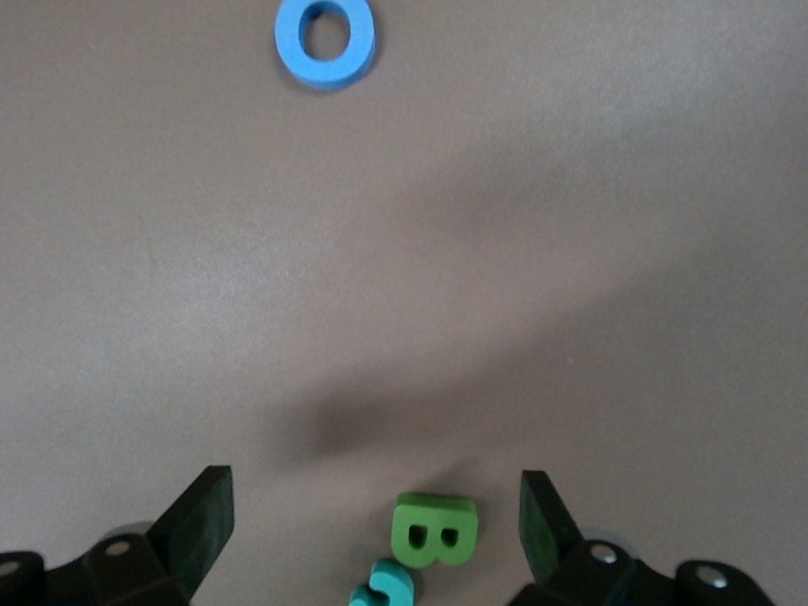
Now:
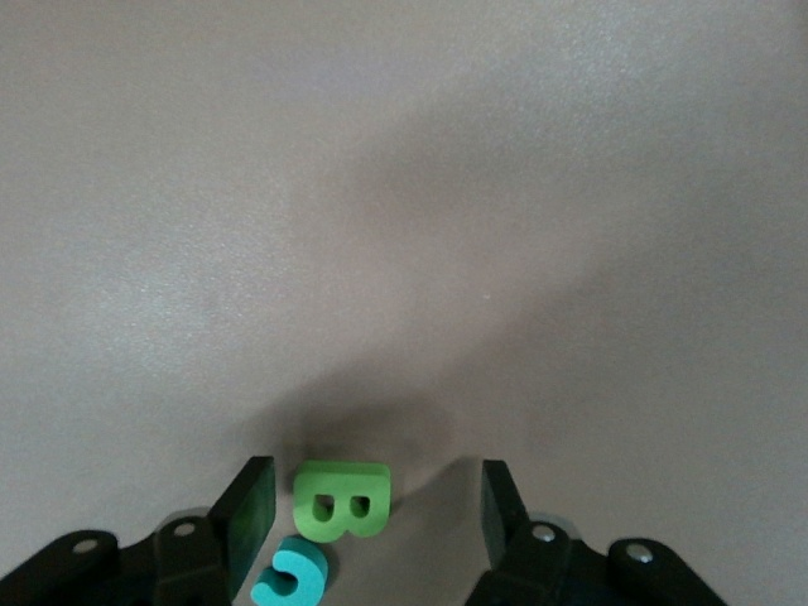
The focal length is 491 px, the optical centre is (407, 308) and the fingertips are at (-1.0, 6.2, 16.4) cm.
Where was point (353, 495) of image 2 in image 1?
[444, 527]
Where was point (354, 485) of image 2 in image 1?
[445, 518]
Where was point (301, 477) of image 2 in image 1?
[399, 509]
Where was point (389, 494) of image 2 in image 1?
[476, 528]
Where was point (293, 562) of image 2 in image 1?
[386, 583]
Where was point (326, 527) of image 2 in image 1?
[419, 553]
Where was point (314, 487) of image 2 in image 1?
[410, 519]
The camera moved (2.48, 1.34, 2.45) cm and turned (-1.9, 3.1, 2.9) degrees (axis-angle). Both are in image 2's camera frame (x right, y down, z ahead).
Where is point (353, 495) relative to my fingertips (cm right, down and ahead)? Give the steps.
Match in image 1: (444, 527)
Lens distortion: small
With the camera's turn undone = (444, 527) rotated by (1.9, -3.1, -2.9) degrees = (427, 506)
Parallax in x = 427 − 353 = 74 px
Pixels from centre = 427 − 407 = 20 px
Depth = (focal length × move right − pixels from centre × move ahead) ÷ parallax = (491 × 2.48 − 20 × 2.45) ÷ 74 = (1217.68 − 49) ÷ 74 = 1168.68 ÷ 74 = 15.8 cm
Right of the camera = (x − centre x) × depth ÷ focal length = (353 − 407) × 15.8 ÷ 491 = -1.7 cm
Down from the camera = (y − centre y) × depth ÷ focal length = (495 − 308) × 15.8 ÷ 491 = 6.0 cm
Offset = (right, down, depth) − fingertips = (-1.7, 6.0, 15.8) − (-1.0, 6.2, 16.4) = (-0.7, -0.2, -0.6) cm
If I closed now, would that point be between the fingertips? yes
